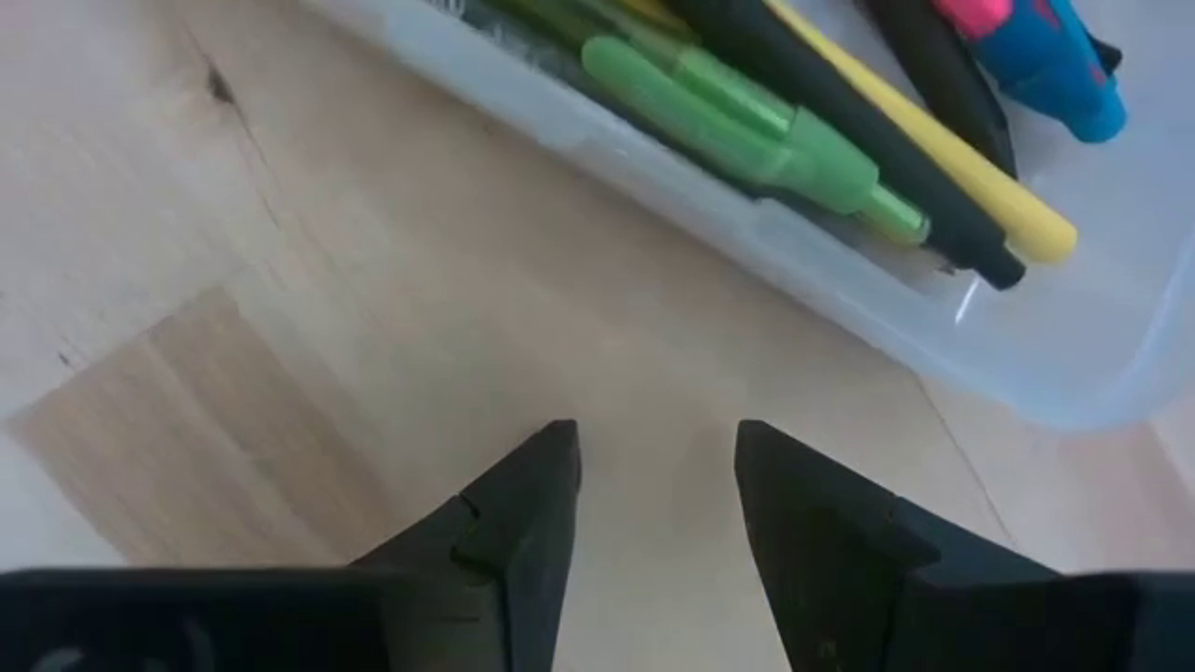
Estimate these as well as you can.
1. the green pen seen at column 757, row 137 how wide
No need to be exact. Reply in plain English.
It's about 13mm across.
2. What's the range from the camera to the green pen seen at column 757, row 137? No need to be exact. Reply in plain English.
It's 94mm away.
3. how long is the green pen seen at column 757, row 137
No need to be exact. Reply in plain English.
I'd say 64mm.
